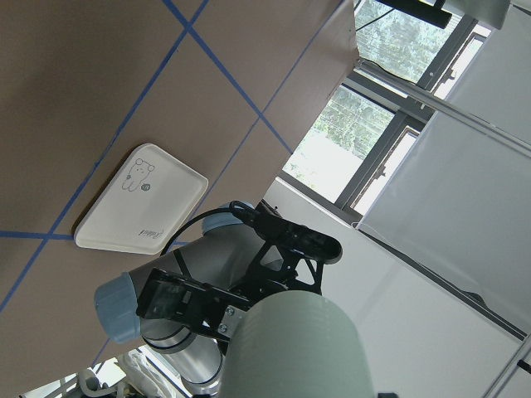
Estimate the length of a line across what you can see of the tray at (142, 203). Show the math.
Actual span ≈ 22.4 cm
Edges: (112, 250), (178, 160)
Span in the image = sqrt((178 - 112)^2 + (250 - 160)^2) = 112 px
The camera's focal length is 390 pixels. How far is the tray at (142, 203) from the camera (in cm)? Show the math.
Distance = focal length * actual span / span in the image = 390 * 22.4 / 112 = 78.0 cm
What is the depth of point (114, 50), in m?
0.514
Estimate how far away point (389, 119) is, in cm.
266.1
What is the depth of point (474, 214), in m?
2.346
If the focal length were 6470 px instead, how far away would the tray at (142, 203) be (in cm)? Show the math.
Distance = focal length * actual span / span in the image = 6470 * 22.4 / 112 = 1294.0 cm
